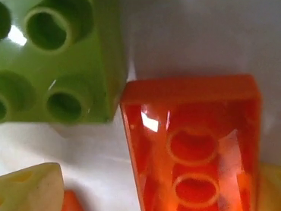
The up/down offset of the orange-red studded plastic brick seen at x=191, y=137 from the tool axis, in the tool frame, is 0.021 m up.
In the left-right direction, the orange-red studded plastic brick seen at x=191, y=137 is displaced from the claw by 0.009 m to the right.
